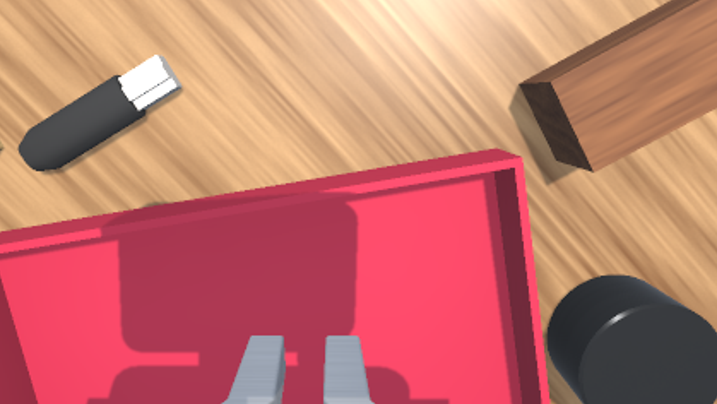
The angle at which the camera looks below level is 79°.
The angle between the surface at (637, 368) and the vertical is 90°.
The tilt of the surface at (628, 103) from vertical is 90°.
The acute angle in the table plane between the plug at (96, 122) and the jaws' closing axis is 31°.
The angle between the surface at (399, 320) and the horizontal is 0°.
